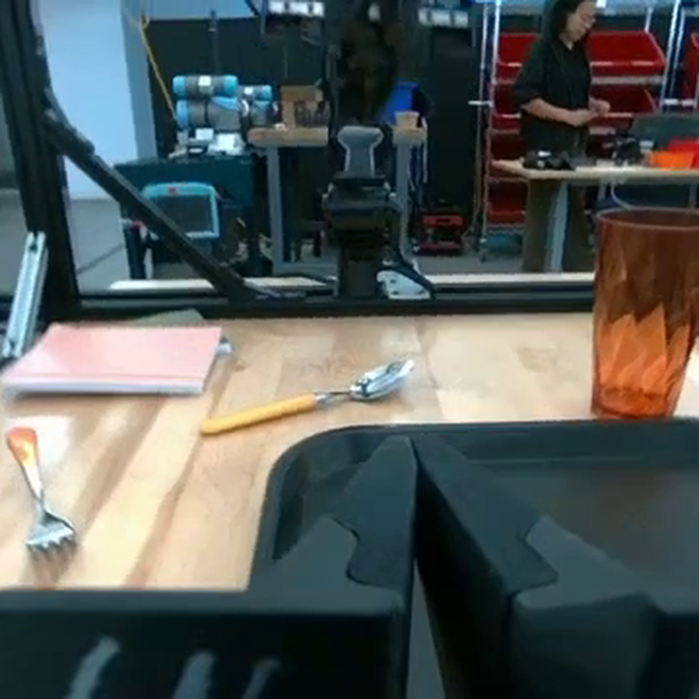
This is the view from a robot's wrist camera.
### To reach the fork at (53, 532), does the yellow handle at (301, 404) need to go left or right, judging by the image?
A. right
B. left
B

### In the image, is the cup at (661, 243) up or down from the fork at (53, 532)?
A. down
B. up
B

### In the wrist camera image, does the cup at (661, 243) need to be moved right or left to be at the yellow handle at (301, 404)?
A. right
B. left
B

### Going by the photo, to move the spoon at (379, 381) to where the cup at (661, 243) is, would you go right or left?
A. left
B. right
B

### The fork at (53, 532) stays put while the spoon at (379, 381) is moved to it. Is that move closer to the camera or farther from the camera?
A. closer
B. farther
A

### Should the fork at (53, 532) go down or up in the frame in order to reach the yellow handle at (301, 404)?
A. down
B. up
B

